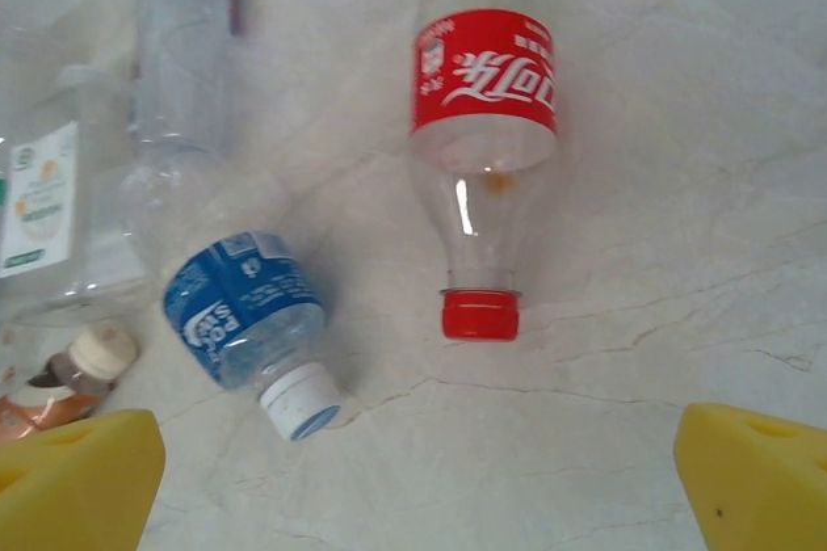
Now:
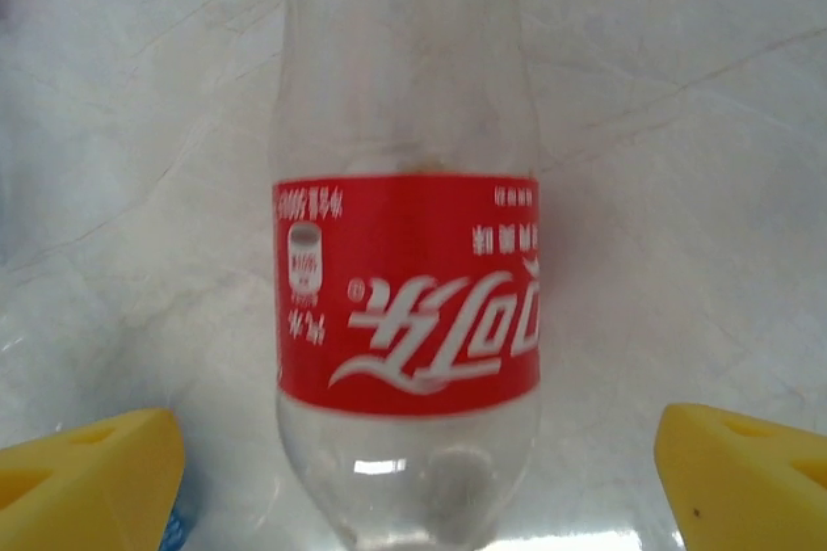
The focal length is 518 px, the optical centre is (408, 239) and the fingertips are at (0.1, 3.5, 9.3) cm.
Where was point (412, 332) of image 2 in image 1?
[485, 74]
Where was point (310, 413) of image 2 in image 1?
[432, 129]
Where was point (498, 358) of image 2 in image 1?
[529, 96]
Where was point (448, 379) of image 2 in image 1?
[503, 97]
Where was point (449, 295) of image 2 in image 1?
[503, 60]
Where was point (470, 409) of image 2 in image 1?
[515, 114]
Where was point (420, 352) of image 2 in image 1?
[489, 83]
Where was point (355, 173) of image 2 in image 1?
[459, 12]
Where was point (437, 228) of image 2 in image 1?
[498, 31]
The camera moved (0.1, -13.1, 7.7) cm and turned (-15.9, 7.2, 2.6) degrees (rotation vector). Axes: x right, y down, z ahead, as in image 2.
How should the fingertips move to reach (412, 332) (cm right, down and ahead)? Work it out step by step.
Match in image 1: (485, 74)
Lens distortion: small
With the camera's turn undone = (485, 74) rotated by (15.9, -7.2, -2.6) degrees = (413, -104)
Shift in y = -104 − 332 = -436 px
Pixels from centre = -104 − 239 = -343 px
Depth = (focal length × move down − pixels from centre × move ahead) ÷ shift = (518 × (-13.1) − (-343) × 7.7) ÷ (-436) = (-6785.8 − (-2641.1)) ÷ (-436) = -4144.7 ÷ (-436) = 9.5 cm
Right of the camera = (x − centre x) × depth ÷ focal length = (412 − 408) × 9.5 ÷ 518 = 0.1 cm
Down from the camera = (y − centre y) × depth ÷ focal length = (332 − 239) × 9.5 ÷ 518 = 1.7 cm
From the fingertips = (right, down, depth) − fingertips = (0.1, 1.7, 9.5) − (0.1, 3.5, 9.3) = (0.0, -1.8, 0.2) cm
Would closing now pinch that exact spot? maybe
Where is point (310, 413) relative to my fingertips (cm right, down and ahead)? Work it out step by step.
Match in image 1: (432, 129)
Lens distortion: small
With the camera's turn undone = (432, 129) rotated by (15.9, -7.2, -2.6) degrees = (356, -35)
Shift in y = -35 − 413 = -448 px
Pixels from centre = -35 − 239 = -274 px
Depth = (focal length × move down − pixels from centre × move ahead) ÷ shift = (518 × (-13.1) − (-274) × 7.7) ÷ (-448) = (-6785.8 − (-2109.8)) ÷ (-448) = -4676 ÷ (-448) = 10.4 cm
Right of the camera = (x − centre x) × depth ÷ focal length = (310 − 408) × 10.4 ÷ 518 = -2.0 cm
Down from the camera = (y − centre y) × depth ÷ focal length = (413 − 239) × 10.4 ÷ 518 = 3.5 cm
From the fingertips = (right, down, depth) − fingertips = (-2.0, 3.5, 10.4) − (0.1, 3.5, 9.3) = (-2.1, 0.0, 1.1) cm
Would closing now pinch that exact spot? maybe
